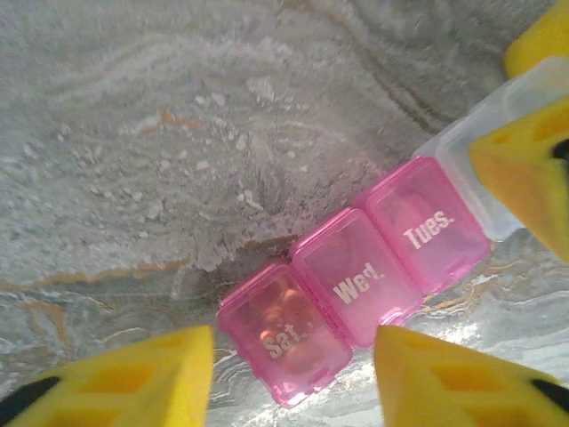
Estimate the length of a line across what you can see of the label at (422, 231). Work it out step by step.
Real size: about 1.4 cm
Edge pixels: (410, 241), (445, 215)
Size in pixels = sqrt((445 - 410)^2 + (241 - 215)^2) = 44 px
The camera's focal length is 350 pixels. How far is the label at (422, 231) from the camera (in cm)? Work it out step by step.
Depth = focal length * real size / size in pixels = 350 * 1.4 / 44 = 11.1 cm
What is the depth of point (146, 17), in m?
0.119
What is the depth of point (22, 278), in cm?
11.6
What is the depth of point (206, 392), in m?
0.086
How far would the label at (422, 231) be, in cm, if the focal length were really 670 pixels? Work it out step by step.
Depth = focal length * real size / size in pixels = 670 * 1.4 / 44 = 21.3 cm
